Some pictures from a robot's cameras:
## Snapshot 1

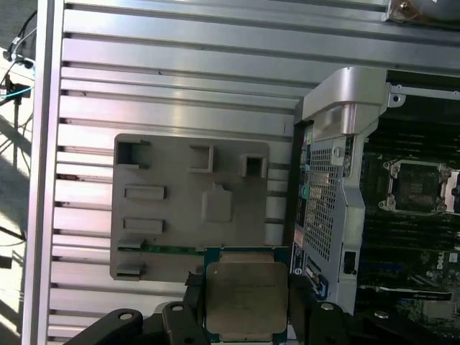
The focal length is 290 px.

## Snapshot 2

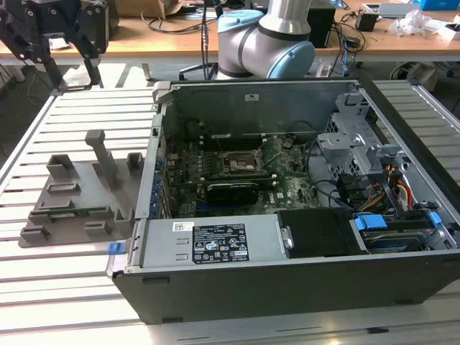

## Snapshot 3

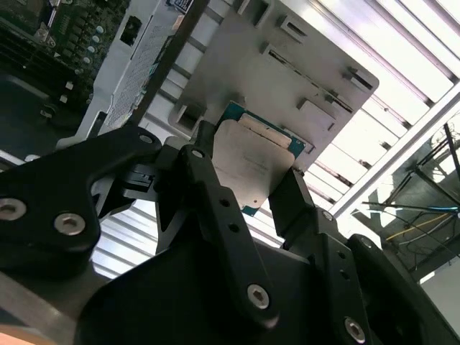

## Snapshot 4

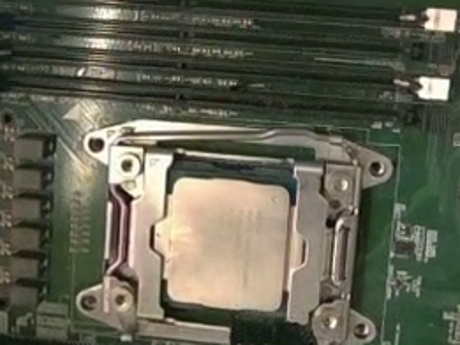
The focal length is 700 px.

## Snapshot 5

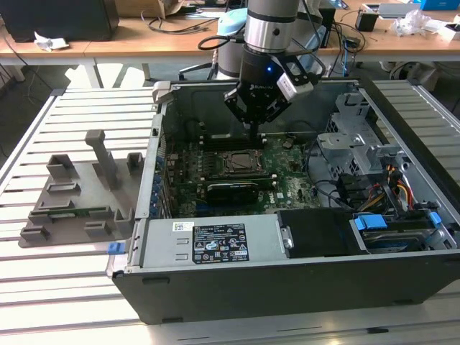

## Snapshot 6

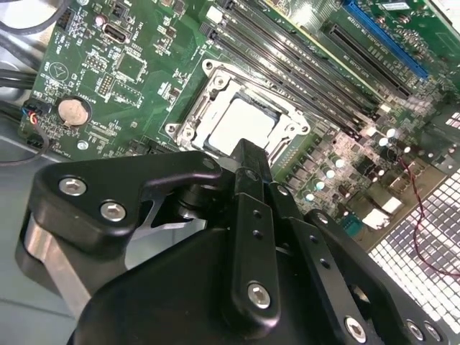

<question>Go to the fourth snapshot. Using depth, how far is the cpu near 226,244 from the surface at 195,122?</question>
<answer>The distance of the cpu near 226,244 from the surface at 195,122 is about 4 cm.</answer>
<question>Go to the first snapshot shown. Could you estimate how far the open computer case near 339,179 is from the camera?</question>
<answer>The depth at the open computer case near 339,179 is 26 cm.</answer>
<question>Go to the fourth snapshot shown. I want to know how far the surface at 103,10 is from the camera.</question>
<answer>The surface at 103,10 sits 23 cm from the camera.</answer>
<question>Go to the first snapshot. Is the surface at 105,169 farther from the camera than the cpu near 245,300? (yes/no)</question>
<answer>Yes</answer>
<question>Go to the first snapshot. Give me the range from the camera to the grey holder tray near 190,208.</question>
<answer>The depth of the grey holder tray near 190,208 is 40 cm.</answer>
